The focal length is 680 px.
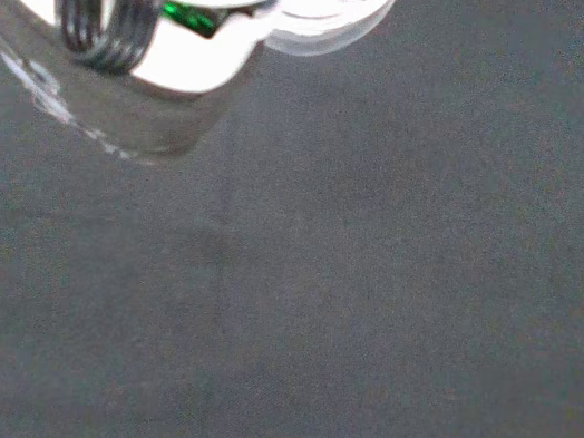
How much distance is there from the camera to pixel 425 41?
14.00 inches

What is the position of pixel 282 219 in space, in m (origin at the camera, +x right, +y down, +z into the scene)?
(-0.004, 0.000, 0.283)

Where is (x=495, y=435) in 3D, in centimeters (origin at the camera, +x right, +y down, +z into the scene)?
(7.6, 8.1, 25.8)

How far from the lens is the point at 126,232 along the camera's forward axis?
0.862 feet

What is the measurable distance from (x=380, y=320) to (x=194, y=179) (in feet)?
0.312

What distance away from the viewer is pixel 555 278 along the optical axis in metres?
0.301

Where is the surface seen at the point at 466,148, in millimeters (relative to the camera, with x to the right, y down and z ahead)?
(83, -34, 326)

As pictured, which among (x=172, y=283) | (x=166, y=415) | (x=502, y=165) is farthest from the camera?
(x=502, y=165)

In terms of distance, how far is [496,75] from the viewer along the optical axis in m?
0.356

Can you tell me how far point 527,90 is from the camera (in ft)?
1.166

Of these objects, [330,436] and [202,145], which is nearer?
[330,436]

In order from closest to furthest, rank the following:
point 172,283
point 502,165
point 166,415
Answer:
point 166,415 → point 172,283 → point 502,165

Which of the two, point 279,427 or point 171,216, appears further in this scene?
point 171,216

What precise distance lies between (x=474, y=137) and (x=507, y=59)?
0.062m

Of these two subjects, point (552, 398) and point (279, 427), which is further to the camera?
point (552, 398)

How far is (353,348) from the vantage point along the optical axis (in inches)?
10.31

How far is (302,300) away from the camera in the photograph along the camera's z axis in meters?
0.267

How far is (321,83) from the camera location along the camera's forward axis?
324 mm

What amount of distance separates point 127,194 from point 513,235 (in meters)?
0.169

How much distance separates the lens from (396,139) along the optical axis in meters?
0.318

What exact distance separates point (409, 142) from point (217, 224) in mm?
104

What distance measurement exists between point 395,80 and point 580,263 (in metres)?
0.121

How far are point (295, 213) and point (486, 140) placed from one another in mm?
109
